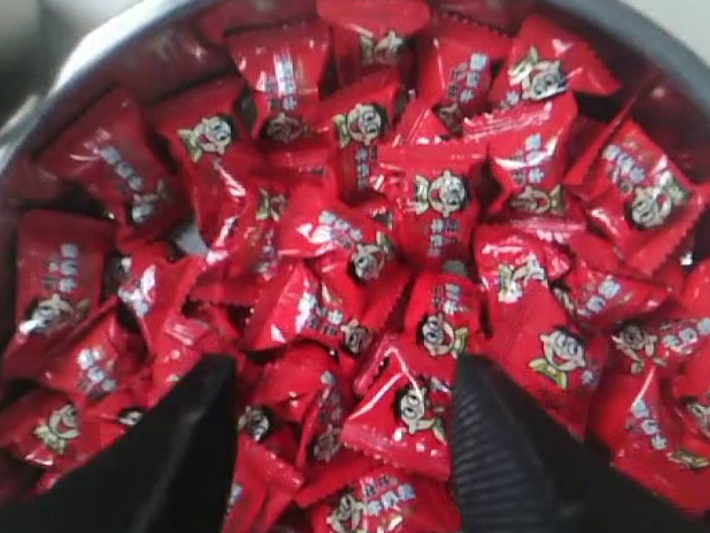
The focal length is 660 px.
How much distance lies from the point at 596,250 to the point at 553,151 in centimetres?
2.9

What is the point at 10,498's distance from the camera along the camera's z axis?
17.9 cm

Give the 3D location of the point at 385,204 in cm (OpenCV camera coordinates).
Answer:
(0.9, -1.8, 18.9)

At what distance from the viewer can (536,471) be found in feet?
0.266

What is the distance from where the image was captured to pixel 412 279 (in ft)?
0.636

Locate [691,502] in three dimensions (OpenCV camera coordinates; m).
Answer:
(0.090, 0.063, 0.183)

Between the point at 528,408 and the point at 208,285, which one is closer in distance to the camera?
the point at 528,408

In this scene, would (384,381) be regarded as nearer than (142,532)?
No

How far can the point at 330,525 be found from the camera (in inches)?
7.10

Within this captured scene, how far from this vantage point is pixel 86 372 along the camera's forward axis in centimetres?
18.1

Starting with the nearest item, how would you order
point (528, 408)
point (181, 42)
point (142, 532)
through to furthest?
point (142, 532), point (528, 408), point (181, 42)

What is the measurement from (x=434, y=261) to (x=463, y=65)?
2.19 inches

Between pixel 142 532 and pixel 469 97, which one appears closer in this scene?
pixel 142 532

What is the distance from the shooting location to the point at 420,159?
18.0 centimetres

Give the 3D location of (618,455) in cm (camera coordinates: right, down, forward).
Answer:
(7.2, 5.1, 18.6)

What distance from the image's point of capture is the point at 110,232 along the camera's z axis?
0.187 meters

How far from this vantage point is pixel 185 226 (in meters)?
0.195

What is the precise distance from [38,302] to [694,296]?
0.177 meters

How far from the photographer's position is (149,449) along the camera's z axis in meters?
0.084

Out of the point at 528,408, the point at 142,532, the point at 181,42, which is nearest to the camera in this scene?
the point at 142,532

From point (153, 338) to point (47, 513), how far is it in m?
0.113

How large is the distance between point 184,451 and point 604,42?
146 mm

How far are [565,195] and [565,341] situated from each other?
3.9 centimetres
